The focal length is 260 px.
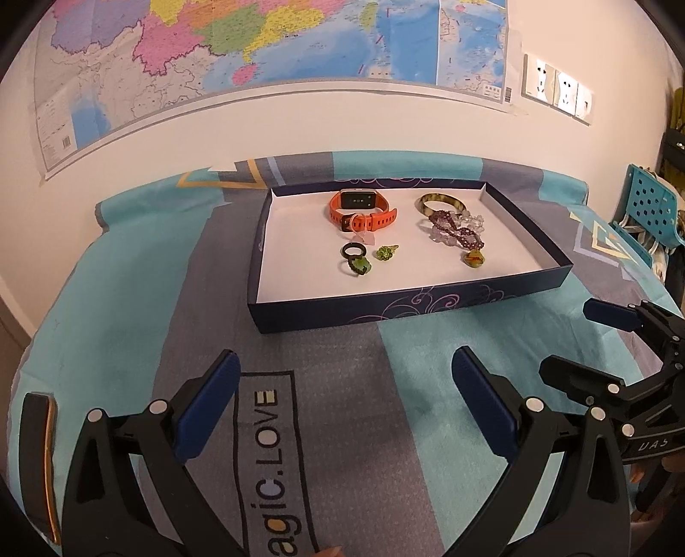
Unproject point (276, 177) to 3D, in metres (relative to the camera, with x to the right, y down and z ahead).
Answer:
(-0.098, -0.141, 0.351)

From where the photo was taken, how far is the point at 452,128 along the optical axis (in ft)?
1.152

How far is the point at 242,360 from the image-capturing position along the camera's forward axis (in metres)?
0.163

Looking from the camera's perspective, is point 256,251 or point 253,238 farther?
point 253,238

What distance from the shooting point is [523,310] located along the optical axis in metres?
0.192

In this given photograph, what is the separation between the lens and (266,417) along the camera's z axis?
0.442 feet

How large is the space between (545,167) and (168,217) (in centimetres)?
70.4

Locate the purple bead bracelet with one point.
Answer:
(456, 226)

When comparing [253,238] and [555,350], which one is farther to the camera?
[253,238]

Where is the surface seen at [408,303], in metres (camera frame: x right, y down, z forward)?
(0.044, 0.019, 0.179)

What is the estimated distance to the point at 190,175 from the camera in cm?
32.7

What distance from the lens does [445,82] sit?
0.985 feet

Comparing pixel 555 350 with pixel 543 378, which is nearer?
pixel 543 378

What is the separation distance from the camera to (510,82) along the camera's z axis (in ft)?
0.956

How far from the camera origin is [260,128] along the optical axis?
0.320 m

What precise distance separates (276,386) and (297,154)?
1.036 feet

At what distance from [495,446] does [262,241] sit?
222mm

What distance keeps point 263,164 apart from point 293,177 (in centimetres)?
4.9
